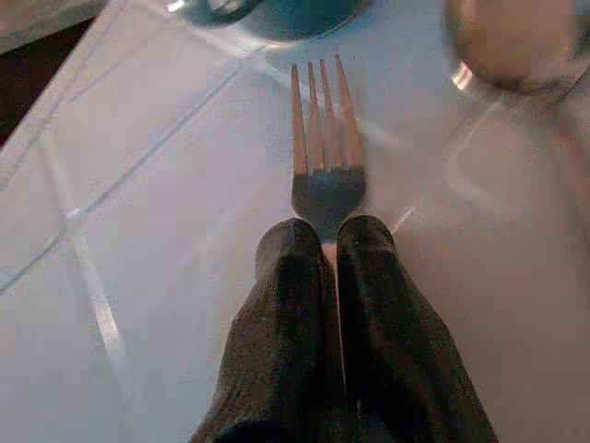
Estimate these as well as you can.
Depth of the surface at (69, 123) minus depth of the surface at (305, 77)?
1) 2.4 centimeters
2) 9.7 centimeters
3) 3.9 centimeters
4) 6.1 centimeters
4
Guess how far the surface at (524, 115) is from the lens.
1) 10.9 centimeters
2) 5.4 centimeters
1
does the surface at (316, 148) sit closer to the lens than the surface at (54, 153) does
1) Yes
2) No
1
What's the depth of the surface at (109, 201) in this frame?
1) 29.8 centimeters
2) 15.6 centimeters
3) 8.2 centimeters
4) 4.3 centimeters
2
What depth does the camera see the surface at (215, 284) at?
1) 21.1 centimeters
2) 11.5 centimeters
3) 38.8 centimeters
2
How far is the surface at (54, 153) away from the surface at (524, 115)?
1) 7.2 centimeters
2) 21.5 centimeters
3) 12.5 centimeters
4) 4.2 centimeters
2
